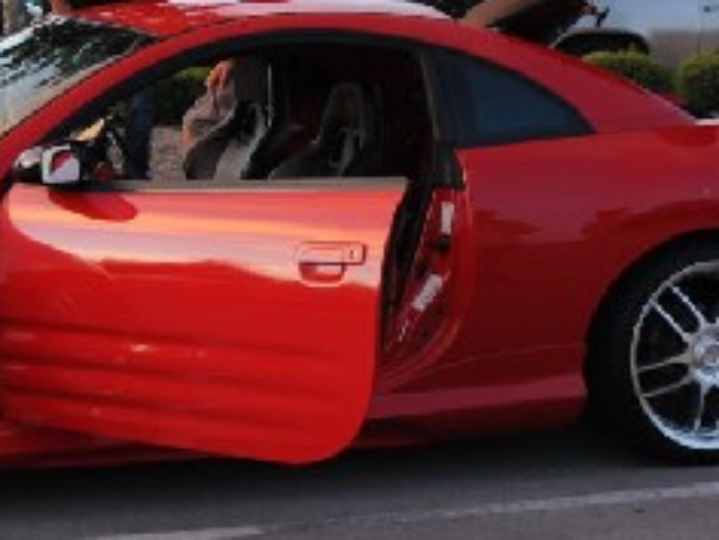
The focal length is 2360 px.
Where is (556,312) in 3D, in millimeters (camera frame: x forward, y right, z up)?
(6828, 557, -120)

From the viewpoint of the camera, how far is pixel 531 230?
6.74m

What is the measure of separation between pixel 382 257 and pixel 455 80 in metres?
1.02

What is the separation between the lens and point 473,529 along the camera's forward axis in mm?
6493

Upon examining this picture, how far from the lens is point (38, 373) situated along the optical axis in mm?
6244

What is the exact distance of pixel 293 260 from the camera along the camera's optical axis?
6.08m

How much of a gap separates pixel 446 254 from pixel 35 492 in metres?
1.36

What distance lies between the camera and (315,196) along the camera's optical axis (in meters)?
6.16

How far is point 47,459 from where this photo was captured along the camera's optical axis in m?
6.40

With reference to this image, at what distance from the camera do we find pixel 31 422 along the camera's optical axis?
20.7ft

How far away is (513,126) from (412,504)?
1121 mm

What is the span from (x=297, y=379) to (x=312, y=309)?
187mm

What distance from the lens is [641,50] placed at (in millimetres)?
17562

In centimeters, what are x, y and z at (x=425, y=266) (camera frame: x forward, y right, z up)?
(675, 18, 1)

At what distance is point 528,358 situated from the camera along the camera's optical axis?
22.4 ft

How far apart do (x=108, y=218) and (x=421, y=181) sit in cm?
105

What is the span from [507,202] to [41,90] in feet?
4.44

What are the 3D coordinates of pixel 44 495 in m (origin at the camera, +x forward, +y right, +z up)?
(6.72, -0.90, -0.64)
